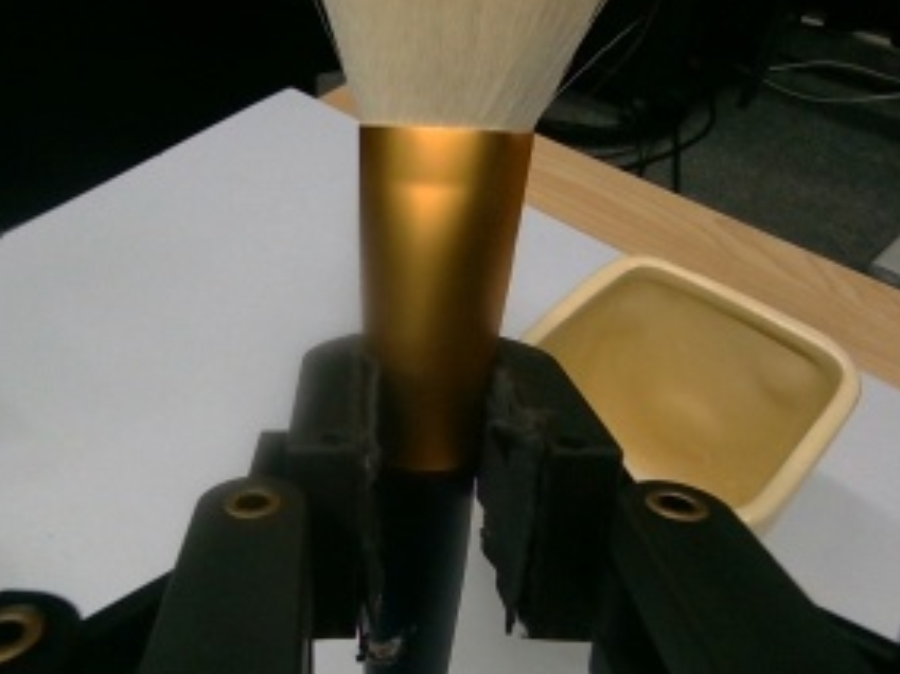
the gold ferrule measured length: 4.0 cm
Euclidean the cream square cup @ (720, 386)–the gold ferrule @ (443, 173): 20.9 cm
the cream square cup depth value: 24.0 cm
